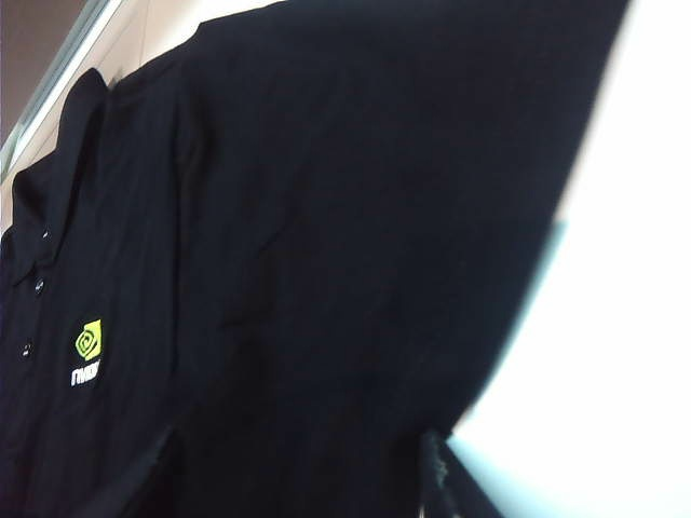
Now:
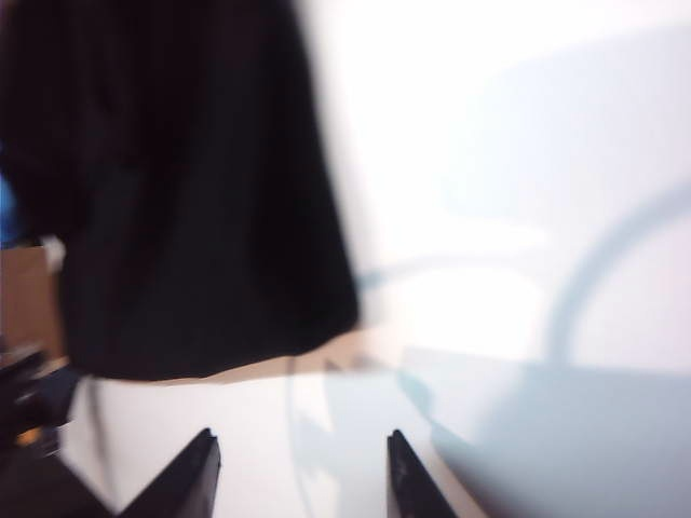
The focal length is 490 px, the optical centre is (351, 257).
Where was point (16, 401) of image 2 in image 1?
out of view
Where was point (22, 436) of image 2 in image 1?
out of view
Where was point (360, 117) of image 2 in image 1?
out of view
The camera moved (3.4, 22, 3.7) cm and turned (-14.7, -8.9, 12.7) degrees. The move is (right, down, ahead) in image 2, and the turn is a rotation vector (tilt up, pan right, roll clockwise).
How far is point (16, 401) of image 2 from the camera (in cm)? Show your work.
Same point in image 1: out of view, so can't triangulate
Depth by eye ≈ 46.2 cm
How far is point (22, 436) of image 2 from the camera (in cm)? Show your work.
Same point in image 1: out of view, so can't triangulate
Depth by eye ≈ 48.5 cm
